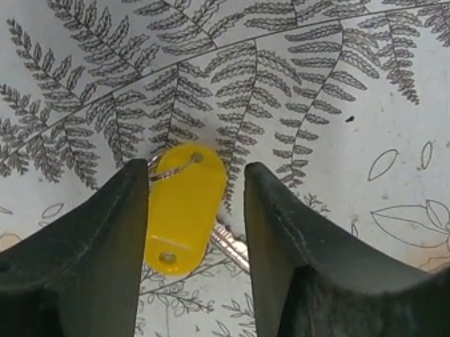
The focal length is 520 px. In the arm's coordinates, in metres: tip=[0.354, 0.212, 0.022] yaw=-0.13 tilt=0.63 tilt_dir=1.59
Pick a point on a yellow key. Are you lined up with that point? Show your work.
Yellow key: pixel (185, 197)
Where the gripper would land, going straight down: (199, 162)
Offset right in the picture ≈ -0.005 m
Offset up in the picture ≈ -0.012 m
Picture right, in the arm's axes = (cos(yaw), sin(yaw)) = (cos(-0.13), sin(-0.13)) = (0.992, -0.130)
Picture up, in the arm's axes = (-sin(yaw), cos(yaw)) = (0.130, 0.992)
Move = offset right × picture right + offset up × picture up = -0.005 × (0.992, -0.130) + (-0.012) × (0.130, 0.992) = (-0.007, -0.011) m
Target = tip + move = (0.354, 0.212) + (-0.007, -0.011) = (0.347, 0.201) m
Length of the move = √((-0.007)² + (-0.011)²) = 0.013 m
Lined up (within 0.02 m)? 0.013 < 0.02, so yes
